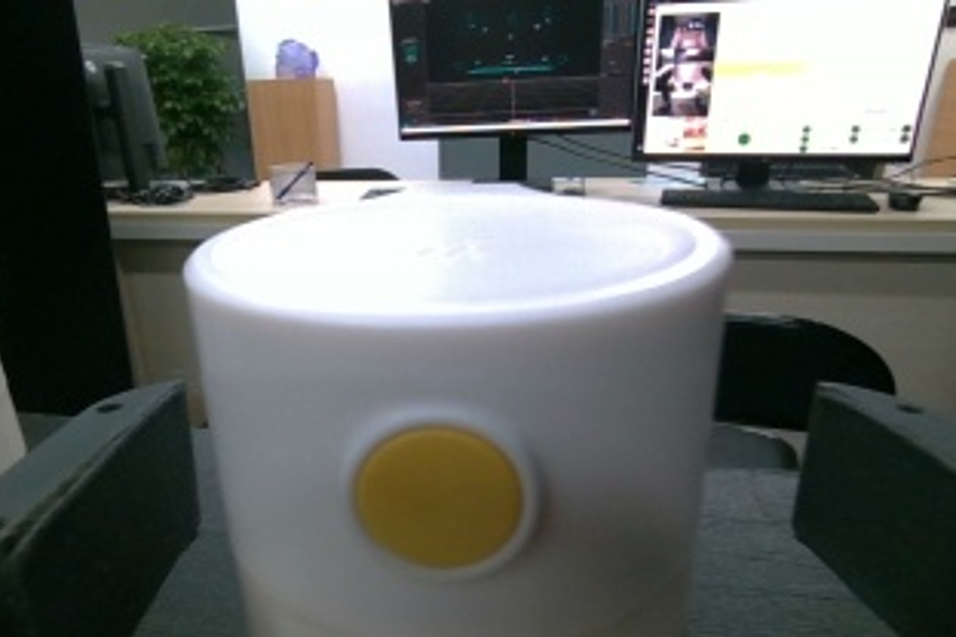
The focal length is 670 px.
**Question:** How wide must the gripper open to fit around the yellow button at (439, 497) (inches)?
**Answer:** approximately 0.6 in

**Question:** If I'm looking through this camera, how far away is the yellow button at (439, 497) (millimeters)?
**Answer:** approximately 55 mm

